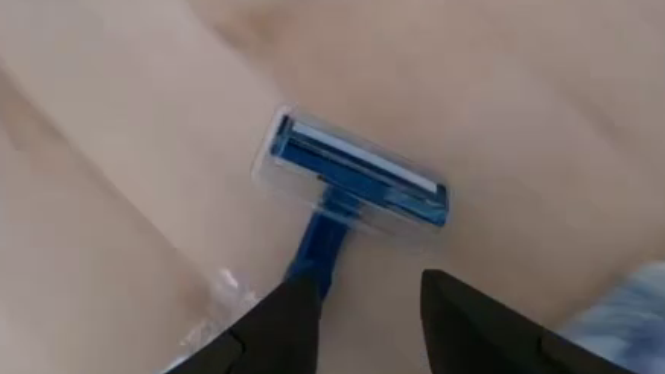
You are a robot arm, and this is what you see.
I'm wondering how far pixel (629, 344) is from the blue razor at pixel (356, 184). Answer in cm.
About 6.4 cm
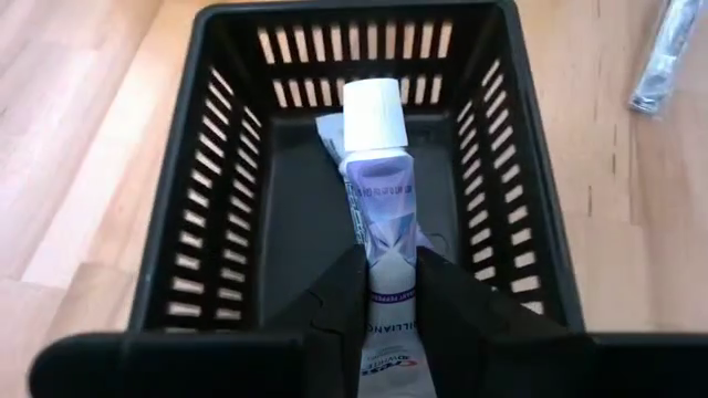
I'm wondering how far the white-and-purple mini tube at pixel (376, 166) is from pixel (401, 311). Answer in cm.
About 3.7 cm
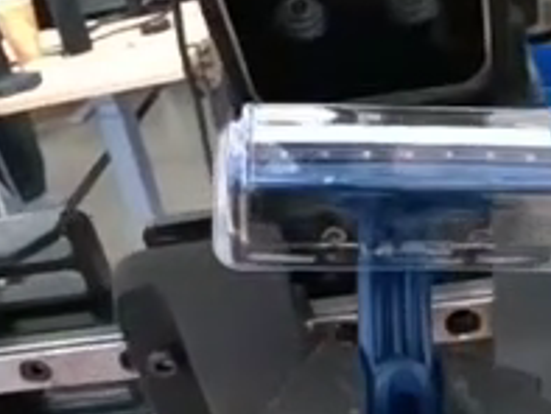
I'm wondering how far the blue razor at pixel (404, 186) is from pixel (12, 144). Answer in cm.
About 304.7 cm
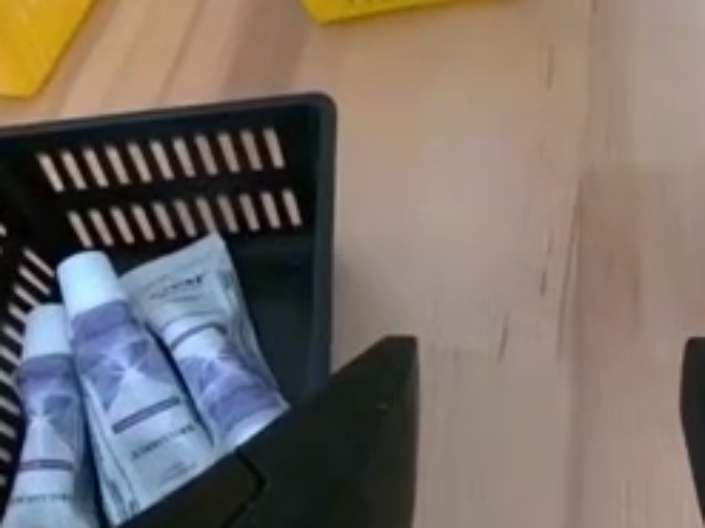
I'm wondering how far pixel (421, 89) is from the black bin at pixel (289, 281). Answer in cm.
About 9.2 cm
